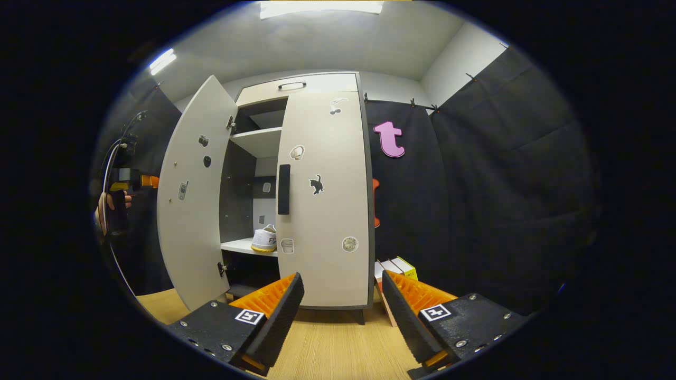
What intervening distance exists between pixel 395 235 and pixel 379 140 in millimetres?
655

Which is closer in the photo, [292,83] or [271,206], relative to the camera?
[292,83]

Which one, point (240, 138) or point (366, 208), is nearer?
point (366, 208)

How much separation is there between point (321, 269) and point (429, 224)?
73.1 cm

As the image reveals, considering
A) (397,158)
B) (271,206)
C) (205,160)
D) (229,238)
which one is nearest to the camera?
(205,160)

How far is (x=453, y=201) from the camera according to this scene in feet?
2.788

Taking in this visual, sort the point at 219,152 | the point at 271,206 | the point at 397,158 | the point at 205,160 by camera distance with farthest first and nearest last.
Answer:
the point at 397,158 → the point at 271,206 → the point at 219,152 → the point at 205,160

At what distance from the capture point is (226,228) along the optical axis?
1.745ft

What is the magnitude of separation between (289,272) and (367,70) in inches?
96.96

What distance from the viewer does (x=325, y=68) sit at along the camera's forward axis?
1.532 meters

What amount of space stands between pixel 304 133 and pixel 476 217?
3.054 ft

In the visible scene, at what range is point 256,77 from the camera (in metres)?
1.459

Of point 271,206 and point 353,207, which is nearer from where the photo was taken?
point 353,207

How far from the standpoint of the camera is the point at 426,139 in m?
0.962

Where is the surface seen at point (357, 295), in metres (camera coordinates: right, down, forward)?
(0.057, 0.340, 0.410)

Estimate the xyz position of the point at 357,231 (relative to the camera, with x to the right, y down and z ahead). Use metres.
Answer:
(0.052, 0.113, 0.437)

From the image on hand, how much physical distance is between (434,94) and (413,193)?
1.609 metres

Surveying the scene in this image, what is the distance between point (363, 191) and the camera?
45.2 cm

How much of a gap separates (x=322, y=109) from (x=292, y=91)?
19.2 centimetres

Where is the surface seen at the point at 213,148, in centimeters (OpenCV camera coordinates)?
(-42.1, -17.5, 43.0)

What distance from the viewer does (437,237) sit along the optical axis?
2.791 ft

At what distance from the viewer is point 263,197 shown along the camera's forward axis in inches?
30.24

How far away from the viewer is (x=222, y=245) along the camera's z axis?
0.466 meters
